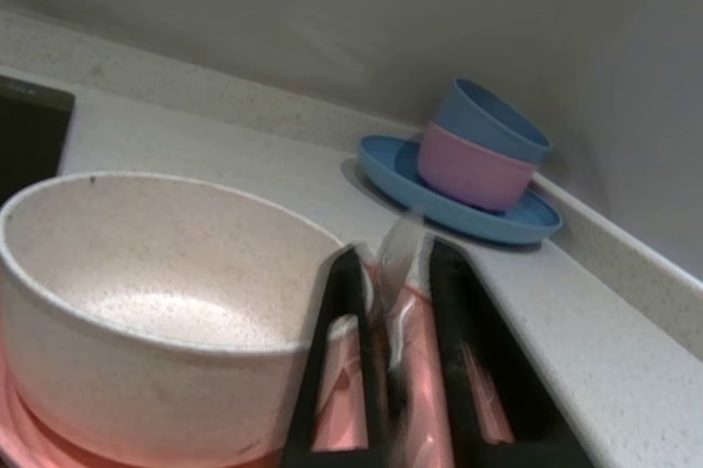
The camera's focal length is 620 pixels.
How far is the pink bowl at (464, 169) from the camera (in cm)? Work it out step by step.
Actual span ≈ 10.9 cm
Edge pixels: (420, 151), (522, 193)
Span in the image = √((522 − 420)² + (193 − 151)²) = 110 px
Depth = focal length × actual span / span in the image = 620 × 10.9 / 110 = 61.4 cm
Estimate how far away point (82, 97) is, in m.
0.517
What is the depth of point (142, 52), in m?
0.558
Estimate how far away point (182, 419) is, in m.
0.153
